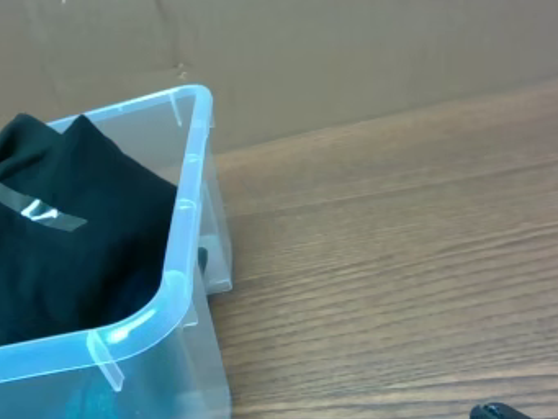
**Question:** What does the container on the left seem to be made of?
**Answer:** It seems to be made of translucent plastic.

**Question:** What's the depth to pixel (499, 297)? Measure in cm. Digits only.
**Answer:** 34.6

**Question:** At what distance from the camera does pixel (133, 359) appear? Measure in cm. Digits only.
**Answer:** 18.0

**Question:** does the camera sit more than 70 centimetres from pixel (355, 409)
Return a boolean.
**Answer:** false

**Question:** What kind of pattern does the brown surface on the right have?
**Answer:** Streaky wood grain

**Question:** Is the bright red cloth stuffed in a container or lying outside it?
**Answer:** It's in a container, but it's black or very dark, not red.

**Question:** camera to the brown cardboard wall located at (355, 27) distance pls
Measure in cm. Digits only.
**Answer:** 58.1

